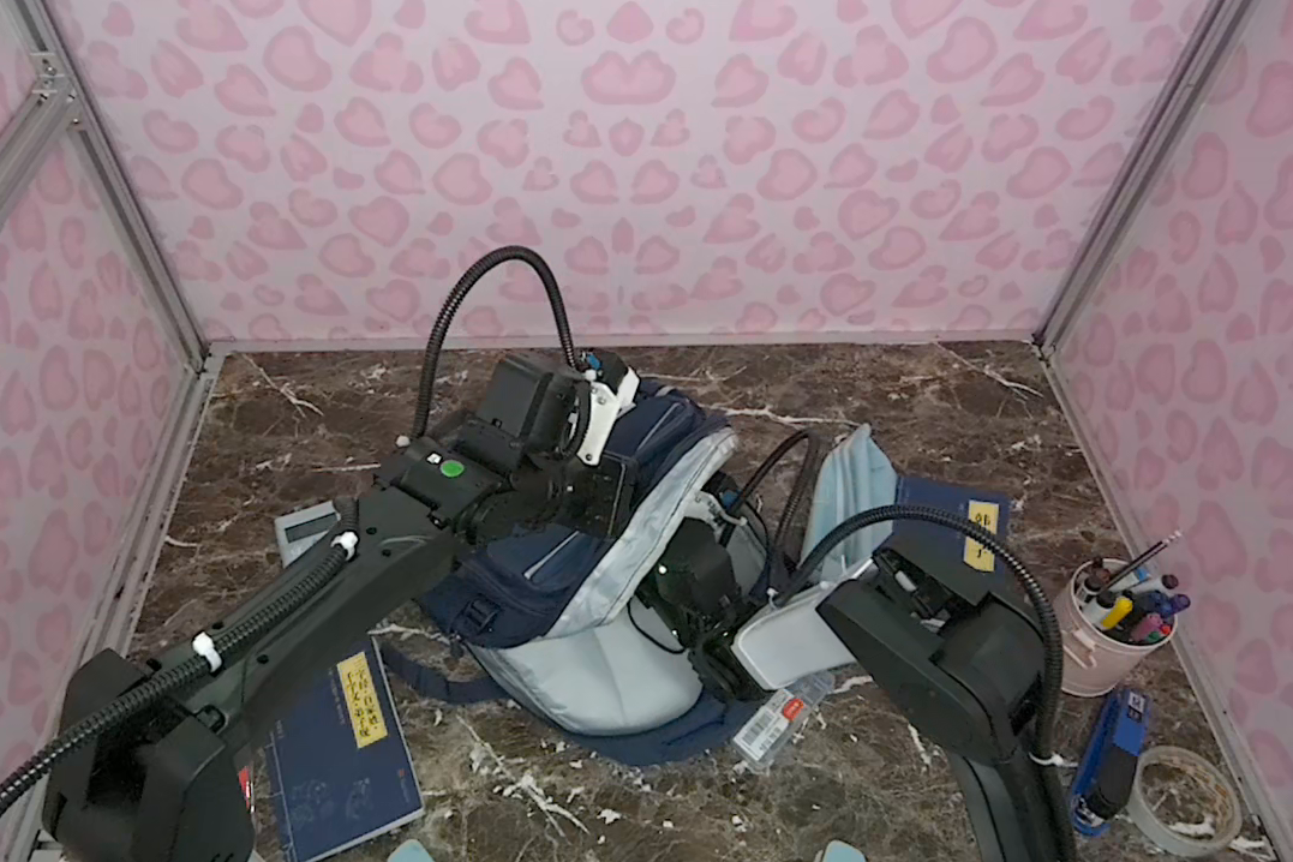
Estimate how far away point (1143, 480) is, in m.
1.099
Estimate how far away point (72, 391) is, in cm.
100.5
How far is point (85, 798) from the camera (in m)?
0.449
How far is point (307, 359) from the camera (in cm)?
122.6
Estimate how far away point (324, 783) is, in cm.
84.9
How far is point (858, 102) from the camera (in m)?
1.006
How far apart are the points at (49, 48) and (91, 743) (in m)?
0.771
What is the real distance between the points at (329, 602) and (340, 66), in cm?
68.2
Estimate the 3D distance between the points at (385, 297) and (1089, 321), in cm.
93.8
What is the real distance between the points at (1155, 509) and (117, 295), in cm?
128.1
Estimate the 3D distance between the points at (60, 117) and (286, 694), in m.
0.717
